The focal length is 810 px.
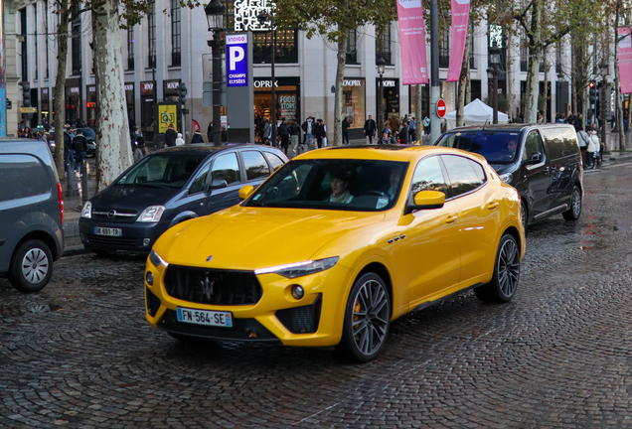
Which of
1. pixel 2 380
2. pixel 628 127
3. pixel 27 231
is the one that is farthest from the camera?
pixel 628 127

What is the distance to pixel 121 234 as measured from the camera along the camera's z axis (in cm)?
1075

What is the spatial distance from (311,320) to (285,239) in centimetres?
60

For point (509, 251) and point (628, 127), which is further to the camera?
point (628, 127)

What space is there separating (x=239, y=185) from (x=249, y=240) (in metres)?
6.38

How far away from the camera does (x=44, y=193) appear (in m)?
9.01

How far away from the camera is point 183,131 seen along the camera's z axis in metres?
36.8

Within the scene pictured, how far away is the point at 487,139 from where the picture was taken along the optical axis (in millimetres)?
13648

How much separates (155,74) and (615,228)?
4457 centimetres

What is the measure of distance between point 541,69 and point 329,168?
68882mm

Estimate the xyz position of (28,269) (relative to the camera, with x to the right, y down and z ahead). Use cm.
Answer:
(-311, 60, 882)

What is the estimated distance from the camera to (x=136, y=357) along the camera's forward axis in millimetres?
6047

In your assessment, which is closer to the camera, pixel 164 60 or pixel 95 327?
pixel 95 327

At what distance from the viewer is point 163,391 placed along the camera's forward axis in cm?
521

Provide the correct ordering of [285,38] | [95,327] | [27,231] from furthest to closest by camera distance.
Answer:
[285,38] → [27,231] → [95,327]

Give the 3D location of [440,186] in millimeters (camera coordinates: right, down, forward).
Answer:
(1084, -246, 7086)

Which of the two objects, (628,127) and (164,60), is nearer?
(164,60)

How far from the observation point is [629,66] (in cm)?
3578

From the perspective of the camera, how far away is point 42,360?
599 cm

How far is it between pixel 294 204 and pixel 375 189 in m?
0.67

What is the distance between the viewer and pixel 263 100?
2035 inches

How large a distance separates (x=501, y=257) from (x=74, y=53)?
202ft

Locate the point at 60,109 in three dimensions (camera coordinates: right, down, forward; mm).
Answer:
(-8271, -3389, 26344)
